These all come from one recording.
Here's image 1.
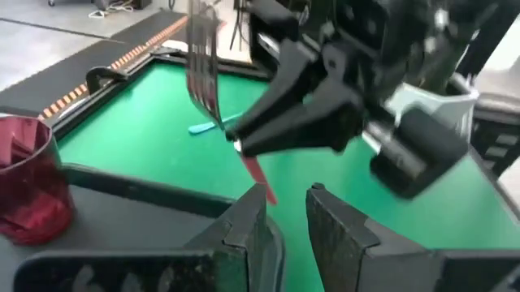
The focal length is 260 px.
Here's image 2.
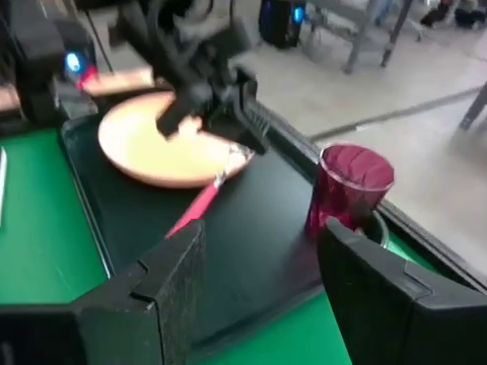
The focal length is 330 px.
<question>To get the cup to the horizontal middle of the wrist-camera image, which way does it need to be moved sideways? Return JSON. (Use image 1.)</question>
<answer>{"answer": "right"}</answer>
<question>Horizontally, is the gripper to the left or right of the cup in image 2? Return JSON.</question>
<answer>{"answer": "left"}</answer>
